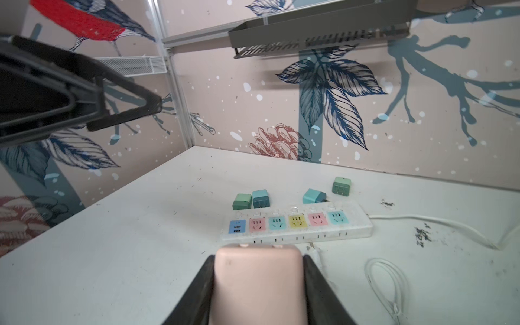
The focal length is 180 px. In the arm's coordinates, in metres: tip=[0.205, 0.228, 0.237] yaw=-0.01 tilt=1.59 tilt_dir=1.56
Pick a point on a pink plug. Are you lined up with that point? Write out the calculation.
Pink plug: at (259, 281)
Going straight down, the gripper lands at: (257, 263)
Gap right in the picture ≈ 0.001 m
Gap up in the picture ≈ -0.016 m
Picture right, in the arm's axes = (cos(yaw), sin(yaw)) = (cos(-0.01), sin(-0.01)) = (1.000, -0.010)
Picture up, in the arm's axes = (-sin(yaw), cos(yaw)) = (0.010, 1.000)
Move = gap right * picture right + gap up * picture up = 0.001 * (1.000, -0.010) + (-0.016) * (0.010, 1.000) = (0.001, -0.016) m
Goal = tip + move = (0.205, 0.228) + (0.001, -0.016) = (0.206, 0.212) m
Length of the move = sqrt(0.001^2 + (-0.016)^2) = 0.016 m
Lined up (within 0.02 m)? 0.016 < 0.02, so yes
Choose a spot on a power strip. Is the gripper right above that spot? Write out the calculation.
Power strip: at (295, 225)
Going straight down, the gripper lands at: (257, 263)
Gap right in the picture ≈ 0.059 m
Gap up in the picture ≈ 0.219 m
Picture right, in the arm's axes = (cos(yaw), sin(yaw)) = (cos(-0.01), sin(-0.01)) = (1.000, -0.010)
Picture up, in the arm's axes = (-sin(yaw), cos(yaw)) = (0.010, 1.000)
Move = gap right * picture right + gap up * picture up = 0.059 * (1.000, -0.010) + 0.219 * (0.010, 1.000) = (0.061, 0.218) m
Goal = tip + move = (0.205, 0.228) + (0.061, 0.218) = (0.266, 0.446) m
Length of the move = sqrt(0.061^2 + 0.218^2) = 0.226 m
Lined up (within 0.02 m)? 0.226 >= 0.02, so no
